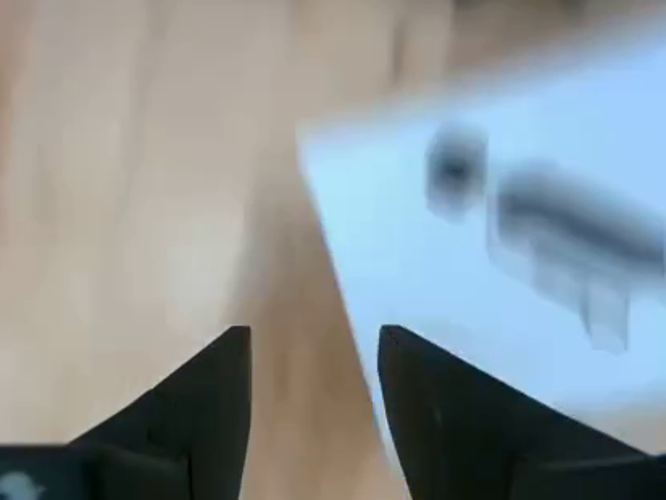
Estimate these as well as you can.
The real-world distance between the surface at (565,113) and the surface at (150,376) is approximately 132 millimeters.
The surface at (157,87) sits 156 millimeters from the camera.
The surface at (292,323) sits 148 millimeters from the camera.
